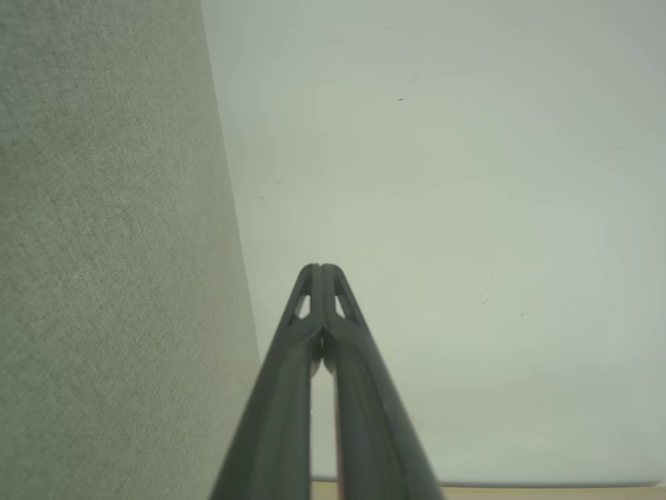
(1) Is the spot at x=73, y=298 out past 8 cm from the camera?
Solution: yes
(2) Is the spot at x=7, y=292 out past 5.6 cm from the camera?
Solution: yes
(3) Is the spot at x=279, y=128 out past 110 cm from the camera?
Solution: no
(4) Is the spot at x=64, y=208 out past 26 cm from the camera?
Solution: no
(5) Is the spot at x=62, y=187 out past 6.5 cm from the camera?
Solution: yes
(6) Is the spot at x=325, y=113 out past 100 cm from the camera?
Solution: no
